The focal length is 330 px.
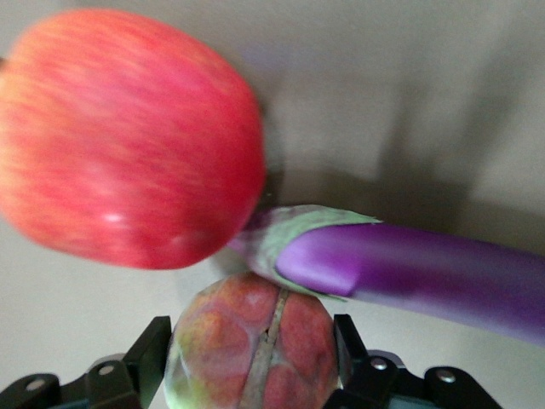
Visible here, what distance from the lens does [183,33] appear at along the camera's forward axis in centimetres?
11.8

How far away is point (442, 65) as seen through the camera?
0.112 metres

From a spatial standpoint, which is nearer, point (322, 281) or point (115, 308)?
point (322, 281)

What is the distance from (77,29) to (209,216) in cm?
5.1

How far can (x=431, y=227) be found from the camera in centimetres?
14.7

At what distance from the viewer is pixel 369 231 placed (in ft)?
0.401

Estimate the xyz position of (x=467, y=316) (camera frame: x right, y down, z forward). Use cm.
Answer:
(7.3, 4.2, 12.3)

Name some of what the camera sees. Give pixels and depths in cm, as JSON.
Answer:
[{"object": "red pomegranate", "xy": [129, 137], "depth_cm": 7.2}, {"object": "purple eggplant", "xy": [434, 273], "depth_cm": 11.8}, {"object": "peach", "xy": [223, 342], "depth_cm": 11.8}]

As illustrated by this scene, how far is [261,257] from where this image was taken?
0.422ft

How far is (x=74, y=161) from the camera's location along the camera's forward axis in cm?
7.0

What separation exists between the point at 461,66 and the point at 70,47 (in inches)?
4.57

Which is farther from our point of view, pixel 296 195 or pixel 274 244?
pixel 296 195

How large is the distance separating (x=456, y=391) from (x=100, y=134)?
0.115 metres

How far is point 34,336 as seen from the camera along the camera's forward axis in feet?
0.816

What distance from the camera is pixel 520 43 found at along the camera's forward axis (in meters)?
0.105

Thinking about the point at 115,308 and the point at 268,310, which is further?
the point at 115,308

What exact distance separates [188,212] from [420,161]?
9.6cm

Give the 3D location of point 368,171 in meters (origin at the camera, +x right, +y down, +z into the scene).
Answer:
(0.039, -0.014, 0.137)
